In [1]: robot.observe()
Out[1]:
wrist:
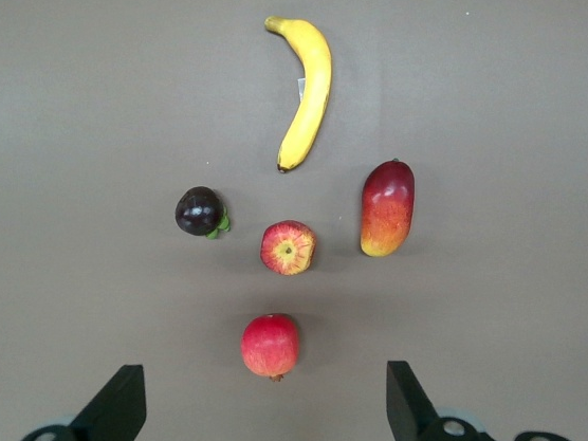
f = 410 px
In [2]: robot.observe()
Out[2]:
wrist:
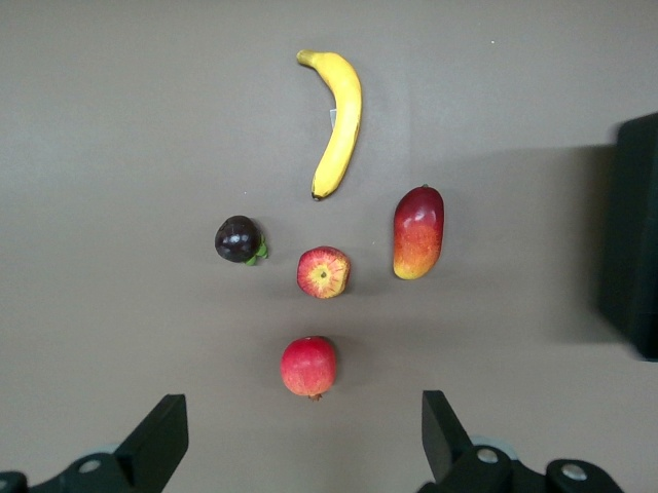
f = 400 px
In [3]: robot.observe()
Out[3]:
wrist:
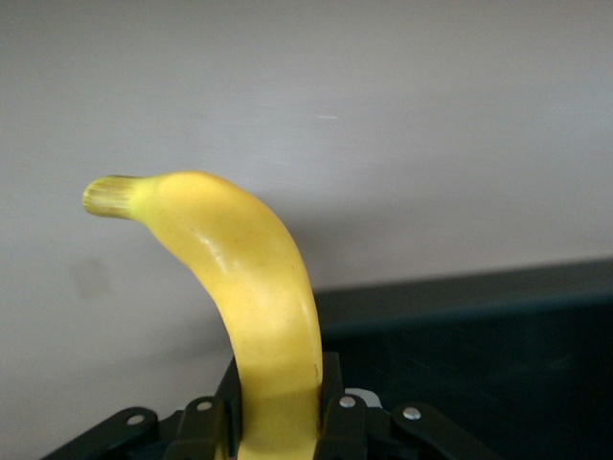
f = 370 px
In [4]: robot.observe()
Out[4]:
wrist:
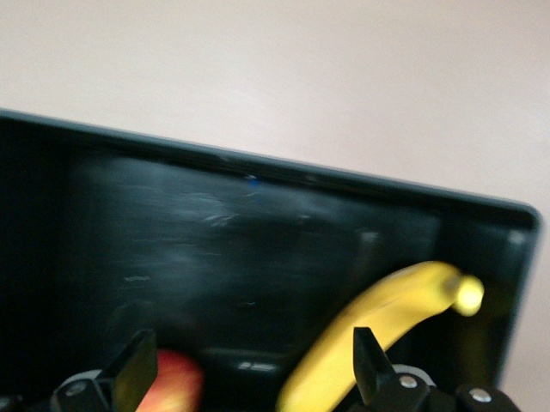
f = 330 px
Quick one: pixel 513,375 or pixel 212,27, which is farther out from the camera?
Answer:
pixel 513,375
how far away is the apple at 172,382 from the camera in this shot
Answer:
24.4 centimeters
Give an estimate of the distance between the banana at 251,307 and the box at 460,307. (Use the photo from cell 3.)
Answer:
23.1 centimeters
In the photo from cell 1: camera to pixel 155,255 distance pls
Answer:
57.0 centimeters
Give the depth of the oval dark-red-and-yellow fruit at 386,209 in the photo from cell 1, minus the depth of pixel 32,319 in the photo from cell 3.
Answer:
21.6 centimeters
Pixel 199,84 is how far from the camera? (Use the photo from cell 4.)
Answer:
26.9 centimeters
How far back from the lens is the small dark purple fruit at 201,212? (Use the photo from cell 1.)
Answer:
49.9 centimeters
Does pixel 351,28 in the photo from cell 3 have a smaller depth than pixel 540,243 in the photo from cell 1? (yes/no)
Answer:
yes
